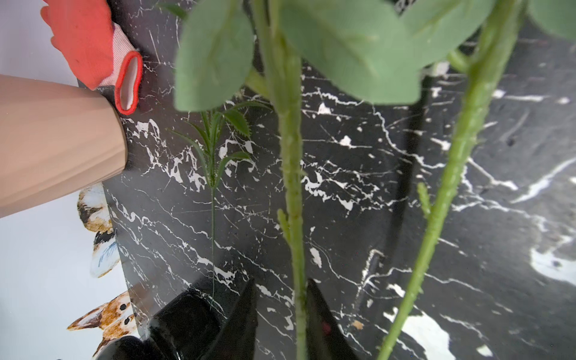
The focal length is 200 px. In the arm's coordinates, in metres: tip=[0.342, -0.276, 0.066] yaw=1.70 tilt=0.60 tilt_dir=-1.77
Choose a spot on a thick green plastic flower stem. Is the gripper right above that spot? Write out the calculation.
Thick green plastic flower stem: at (472, 121)
Where the gripper would land: (323, 235)
Error right in the picture ≈ 0.062 m
Error up in the picture ≈ 0.072 m
Picture right, in the arm's axes = (cos(yaw), sin(yaw)) = (cos(1.70), sin(1.70)) = (-0.129, 0.992)
Picture up, in the arm's axes = (-sin(yaw), cos(yaw)) = (-0.992, -0.129)
Move = error right * picture right + error up * picture up = 0.062 * (-0.129, 0.992) + 0.072 * (-0.992, -0.129) = (-0.079, 0.052) m
Goal = tip + move = (0.342, -0.276) + (-0.079, 0.052) = (0.263, -0.224) m
Distance to move = sqrt((-0.079)^2 + 0.052^2) = 0.095 m
Lined up (within 0.02 m)? 0.095 >= 0.02, so no
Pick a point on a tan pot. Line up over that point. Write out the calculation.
Tan pot: at (63, 140)
Where the gripper would land: (323, 235)
Error right in the picture ≈ -0.257 m
Error up in the picture ≈ 0.050 m
Picture right, in the arm's axes = (cos(yaw), sin(yaw)) = (cos(1.70), sin(1.70)) = (-0.129, 0.992)
Picture up, in the arm's axes = (-sin(yaw), cos(yaw)) = (-0.992, -0.129)
Move = error right * picture right + error up * picture up = -0.257 * (-0.129, 0.992) + 0.050 * (-0.992, -0.129) = (-0.016, -0.261) m
Goal = tip + move = (0.342, -0.276) + (-0.016, -0.261) = (0.326, -0.537) m
Distance to move = sqrt((-0.016)^2 + (-0.261)^2) = 0.261 m
Lined up already (within 0.02 m)? 0.261 >= 0.02, so no
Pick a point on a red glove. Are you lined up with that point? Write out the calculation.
Red glove: at (103, 58)
Where the gripper would land: (323, 235)
Error right in the picture ≈ -0.234 m
Error up in the picture ≈ 0.125 m
Picture right, in the arm's axes = (cos(yaw), sin(yaw)) = (cos(1.70), sin(1.70)) = (-0.129, 0.992)
Picture up, in the arm's axes = (-sin(yaw), cos(yaw)) = (-0.992, -0.129)
Move = error right * picture right + error up * picture up = -0.234 * (-0.129, 0.992) + 0.125 * (-0.992, -0.129) = (-0.094, -0.248) m
Goal = tip + move = (0.342, -0.276) + (-0.094, -0.248) = (0.248, -0.524) m
Distance to move = sqrt((-0.094)^2 + (-0.248)^2) = 0.265 m
Lined up (within 0.02 m)? 0.265 >= 0.02, so no
